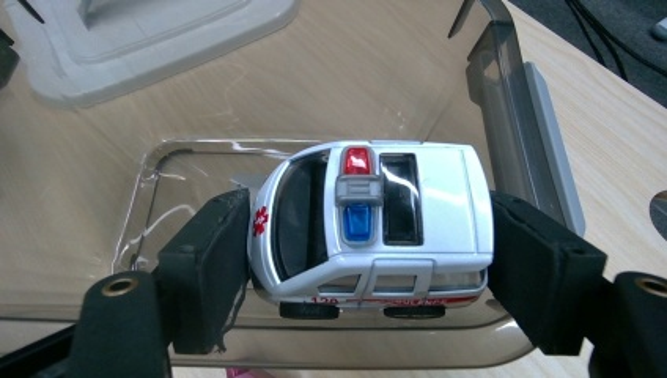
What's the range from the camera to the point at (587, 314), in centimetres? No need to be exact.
~7 cm

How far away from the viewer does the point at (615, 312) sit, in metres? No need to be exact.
~0.06 m

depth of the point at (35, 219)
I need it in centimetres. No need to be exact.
~24 cm

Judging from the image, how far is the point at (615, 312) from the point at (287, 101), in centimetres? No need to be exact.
~26 cm

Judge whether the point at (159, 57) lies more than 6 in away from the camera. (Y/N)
Y

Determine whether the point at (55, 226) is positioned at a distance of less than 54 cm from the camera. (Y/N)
Y

